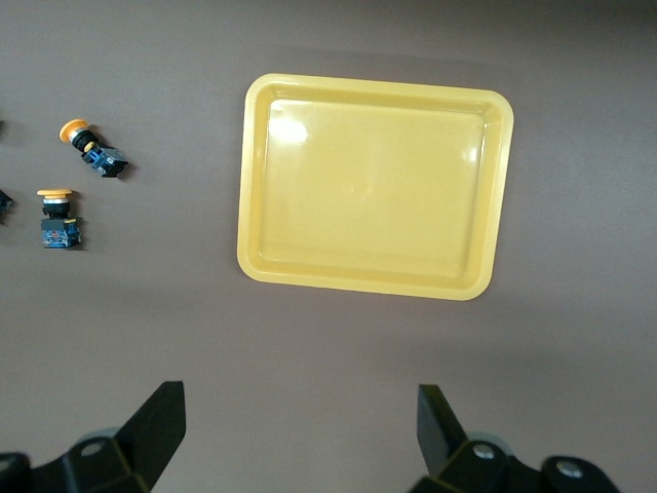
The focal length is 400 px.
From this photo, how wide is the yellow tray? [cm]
Roughly 33.5 centimeters.
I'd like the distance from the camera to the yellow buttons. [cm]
Roughly 53.6 centimeters.
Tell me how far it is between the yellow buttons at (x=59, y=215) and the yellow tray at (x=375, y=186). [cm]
Roughly 43.1 centimeters.
